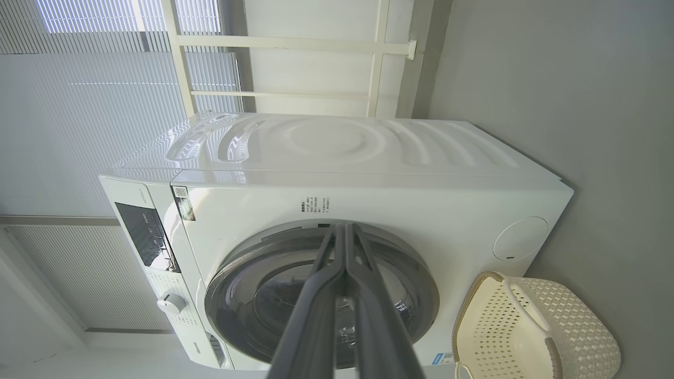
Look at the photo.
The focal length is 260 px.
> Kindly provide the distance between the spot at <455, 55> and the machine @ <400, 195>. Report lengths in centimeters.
77.4 centimeters
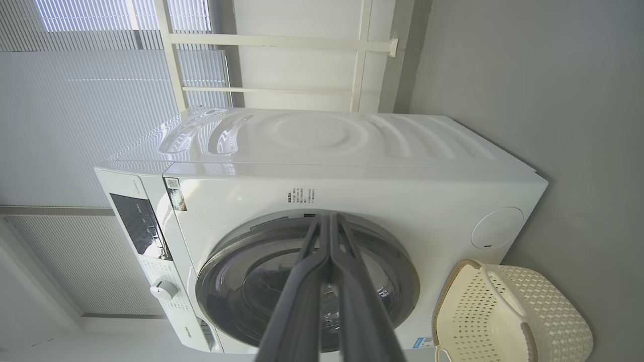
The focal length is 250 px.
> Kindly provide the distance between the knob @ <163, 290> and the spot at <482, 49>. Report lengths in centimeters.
95.9 centimeters
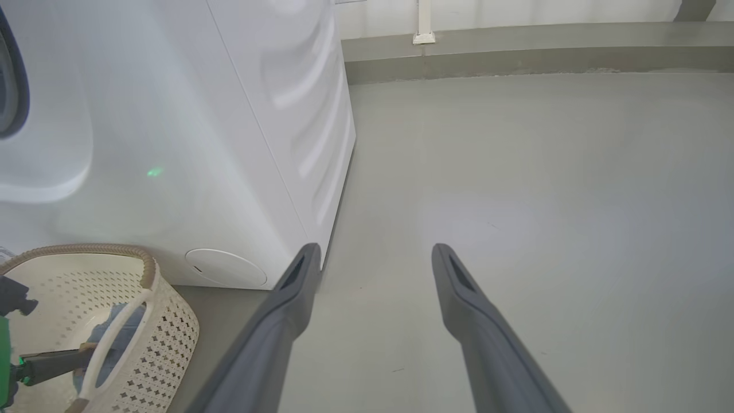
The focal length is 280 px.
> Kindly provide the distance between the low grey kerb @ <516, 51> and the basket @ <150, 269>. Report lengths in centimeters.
96.8 centimeters
